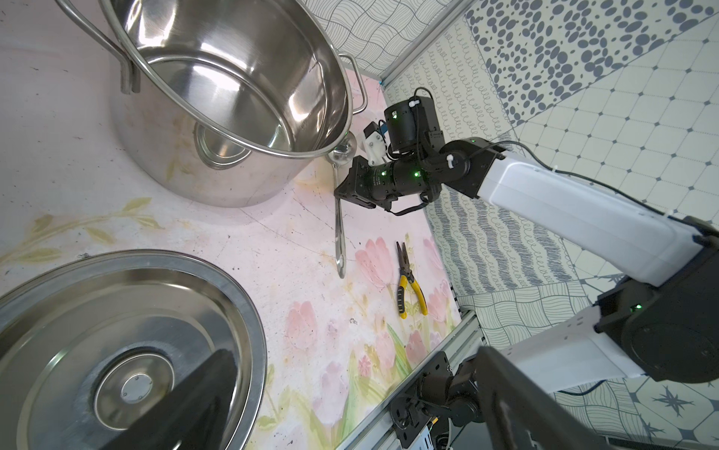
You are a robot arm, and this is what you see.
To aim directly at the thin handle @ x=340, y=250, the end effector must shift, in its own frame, down.
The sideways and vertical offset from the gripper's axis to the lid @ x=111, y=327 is 0.240 m to the left and 0.112 m down.
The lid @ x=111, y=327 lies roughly 0.288 m from the fingertips.
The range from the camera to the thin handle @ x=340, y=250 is 0.479 m.
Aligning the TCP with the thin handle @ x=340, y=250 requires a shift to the left.
